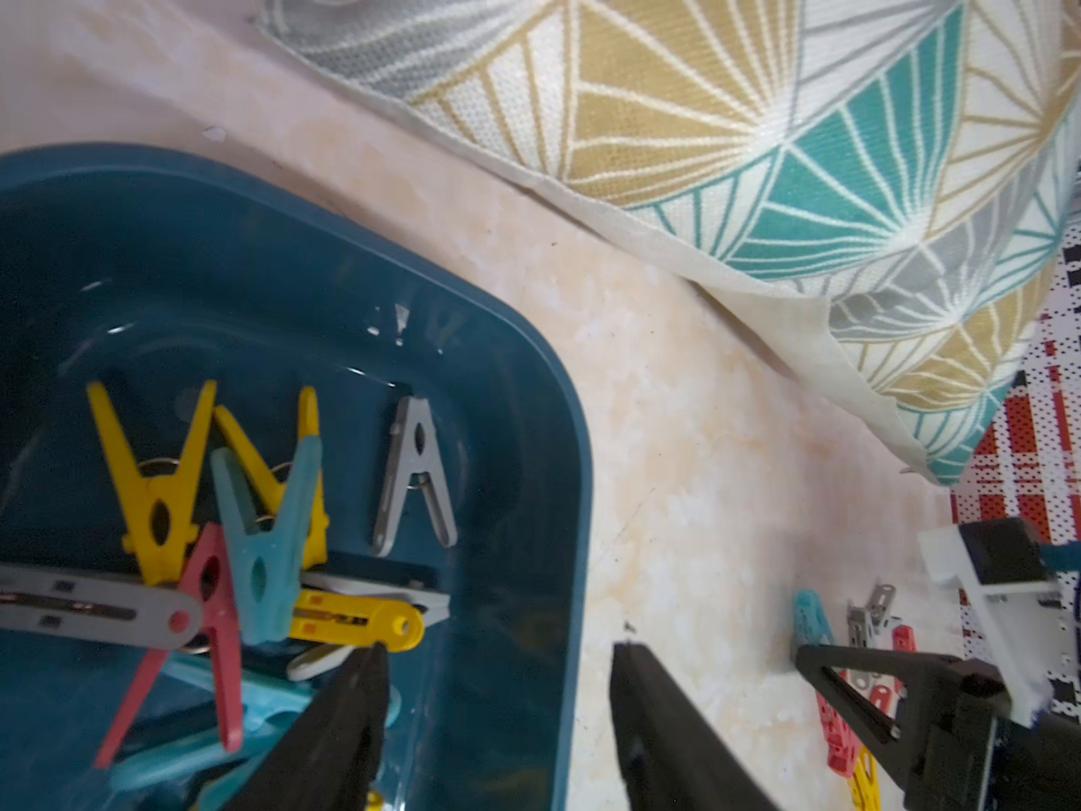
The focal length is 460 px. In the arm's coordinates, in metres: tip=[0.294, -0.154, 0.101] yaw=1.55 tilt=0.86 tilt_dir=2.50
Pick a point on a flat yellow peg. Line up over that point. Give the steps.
Flat yellow peg: at (355, 622)
Going straight down, the gripper lands at: (391, 617)
Offset right in the image ≈ -0.008 m
Offset up in the image ≈ -0.002 m
Image right, in the arm's axes = (cos(yaw), sin(yaw)) = (cos(1.55), sin(1.55)) = (0.021, 1.000)
Image up, in the arm's axes = (-sin(yaw), cos(yaw)) = (-1.000, 0.021)
Move = offset right * image right + offset up * image up = -0.008 * (0.021, 1.000) + (-0.002) * (-1.000, 0.021) = (0.002, -0.008) m
New position = tip + move = (0.294, -0.154) + (0.002, -0.008) = (0.296, -0.162) m
Length of the move = sqrt(0.002^2 + (-0.008)^2) = 0.008 m
Lined up already (within 0.02 m)? 0.008 < 0.02, so yes
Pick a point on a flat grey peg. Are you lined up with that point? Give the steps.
Flat grey peg: at (67, 602)
Going straight down, the gripper lands at: (391, 617)
Offset right in the image ≈ -0.077 m
Offset up in the image ≈ 0.009 m
Image right, in the arm's axes = (cos(yaw), sin(yaw)) = (cos(1.55), sin(1.55)) = (0.021, 1.000)
Image up, in the arm's axes = (-sin(yaw), cos(yaw)) = (-1.000, 0.021)
Move = offset right * image right + offset up * image up = -0.077 * (0.021, 1.000) + 0.009 * (-1.000, 0.021) = (-0.011, -0.077) m
New position = tip + move = (0.294, -0.154) + (-0.011, -0.077) = (0.283, -0.231) m
Length of the move = sqrt((-0.011)^2 + (-0.077)^2) = 0.078 m
Lined up (within 0.02 m)? 0.078 >= 0.02, so no
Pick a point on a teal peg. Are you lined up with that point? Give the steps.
Teal peg: at (268, 544)
Going straight down, the gripper lands at: (391, 617)
Offset right in the image ≈ -0.034 m
Offset up in the image ≈ 0.021 m
Image right, in the arm's axes = (cos(yaw), sin(yaw)) = (cos(1.55), sin(1.55)) = (0.021, 1.000)
Image up, in the arm's axes = (-sin(yaw), cos(yaw)) = (-1.000, 0.021)
Move = offset right * image right + offset up * image up = -0.034 * (0.021, 1.000) + 0.021 * (-1.000, 0.021) = (-0.022, -0.034) m
New position = tip + move = (0.294, -0.154) + (-0.022, -0.034) = (0.272, -0.188) m
Length of the move = sqrt((-0.022)^2 + (-0.034)^2) = 0.040 m
Lined up (within 0.02 m)? 0.040 >= 0.02, so no
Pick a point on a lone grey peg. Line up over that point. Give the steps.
Lone grey peg: at (417, 479)
Going straight down, the gripper lands at: (391, 617)
Offset right in the image ≈ 0.019 m
Offset up in the image ≈ 0.041 m
Image right, in the arm's axes = (cos(yaw), sin(yaw)) = (cos(1.55), sin(1.55)) = (0.021, 1.000)
Image up, in the arm's axes = (-sin(yaw), cos(yaw)) = (-1.000, 0.021)
Move = offset right * image right + offset up * image up = 0.019 * (0.021, 1.000) + 0.041 * (-1.000, 0.021) = (-0.041, 0.020) m
New position = tip + move = (0.294, -0.154) + (-0.041, 0.020) = (0.253, -0.134) m
Length of the move = sqrt((-0.041)^2 + 0.020^2) = 0.046 m
Lined up already (within 0.02 m)? 0.046 >= 0.02, so no
